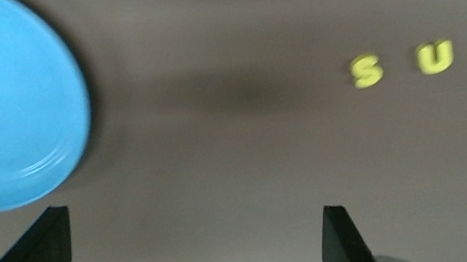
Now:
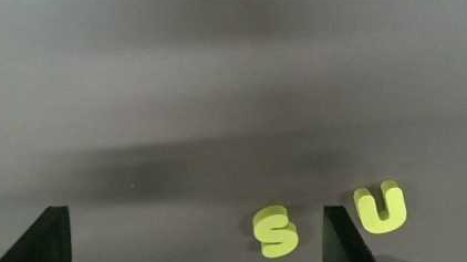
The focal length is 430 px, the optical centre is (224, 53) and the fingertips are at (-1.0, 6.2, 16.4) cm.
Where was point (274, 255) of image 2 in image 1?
[365, 86]
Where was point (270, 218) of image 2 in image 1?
[363, 60]
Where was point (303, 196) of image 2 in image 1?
[384, 48]
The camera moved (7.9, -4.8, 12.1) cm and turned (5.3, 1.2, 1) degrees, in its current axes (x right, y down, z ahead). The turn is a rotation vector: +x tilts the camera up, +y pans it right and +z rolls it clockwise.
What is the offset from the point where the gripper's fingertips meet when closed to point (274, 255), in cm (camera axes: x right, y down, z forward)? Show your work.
Match in image 1: (365, 86)
Lens distortion: small
With the camera's turn undone = (365, 86) rotated by (-5.3, -1.2, -1) degrees = (358, 124)
Shift in y = 124 - 255 = -131 px
Pixels from centre = 124 - 53 = 71 px
Depth = (focal length * move down - pixels from centre * move ahead) / shift = (430 * (-4.8) - 71 * 12.1) / (-131) = (-2064 - 859.1) / (-131) = -2923.1 / (-131) = 22.3 cm
Right of the camera = (x - centre x) * depth / focal length = (274 - 224) * 22.3 / 430 = 2.6 cm
Down from the camera = (y - centre y) * depth / focal length = (255 - 53) * 22.3 / 430 = 10.5 cm
Offset = (right, down, depth) - fingertips = (2.6, 10.5, 22.3) - (-1.0, 6.2, 16.4) = (3.6, 4.3, 5.9) cm
Between the fingers? no
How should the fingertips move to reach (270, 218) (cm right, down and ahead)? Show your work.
Match in image 1: (363, 60)
Lens distortion: small
With the camera's turn undone = (363, 60) rotated by (-5.3, -1.2, -1) degrees = (354, 97)
Shift in y = 97 - 218 = -121 px
Pixels from centre = 97 - 53 = 44 px
Depth = (focal length * move down - pixels from centre * move ahead) / shift = (430 * (-4.8) - 44 * 12.1) / (-121) = (-2064 - 532.4) / (-121) = -2596.4 / (-121) = 21.5 cm
Right of the camera = (x - centre x) * depth / focal length = (270 - 224) * 21.5 / 430 = 2.3 cm
Down from the camera = (y - centre y) * depth / focal length = (218 - 53) * 21.5 / 430 = 8.2 cm
Offset = (right, down, depth) - fingertips = (2.3, 8.2, 21.5) - (-1.0, 6.2, 16.4) = (3.3, 2.0, 5.1) cm
Between the fingers? no
